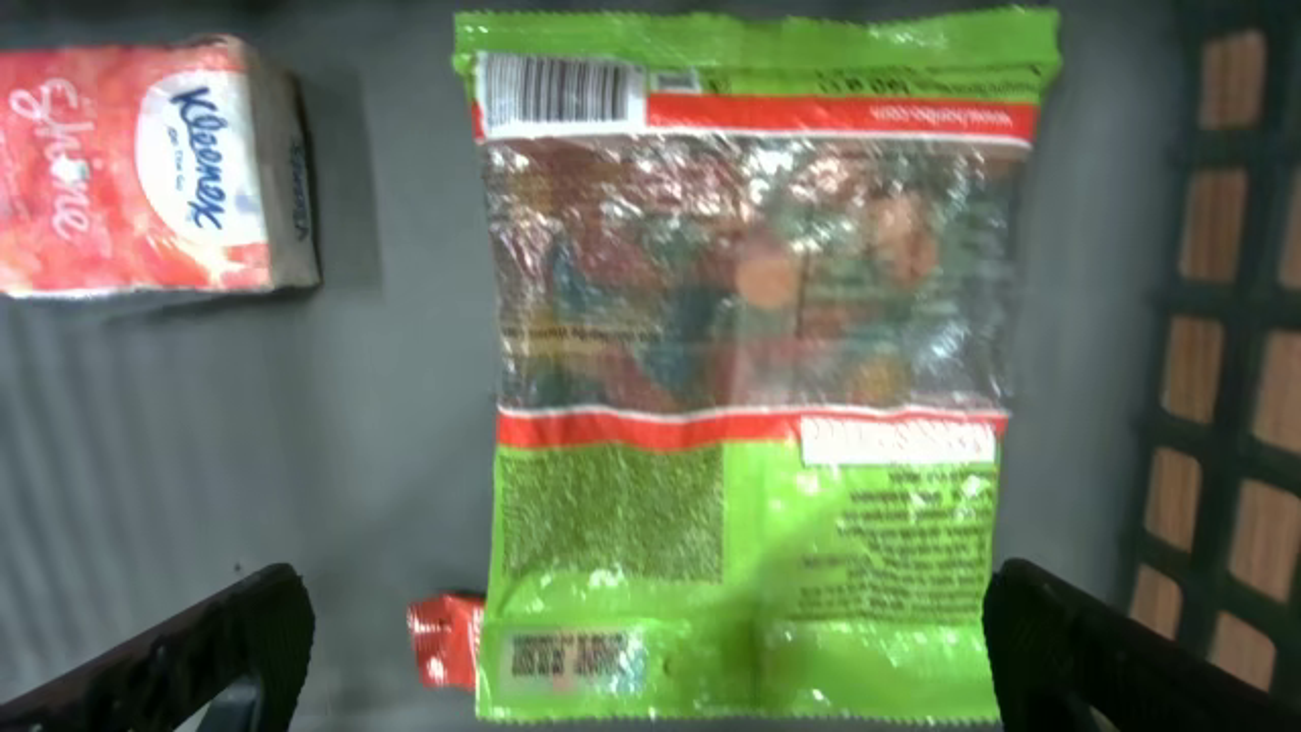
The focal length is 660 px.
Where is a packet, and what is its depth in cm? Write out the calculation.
Position in the image: (151, 135)
Endpoints: (152, 47), (159, 289)
Apparent size = √((159 − 152)² + (289 − 47)²) = 242 px
True size ≈ 5.1 cm
Depth = focal length × true size / apparent size = 660 × 5.1 / 242 = 13.9 cm
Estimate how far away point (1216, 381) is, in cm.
15.4
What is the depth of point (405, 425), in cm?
18.5
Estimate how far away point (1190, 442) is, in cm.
16.2
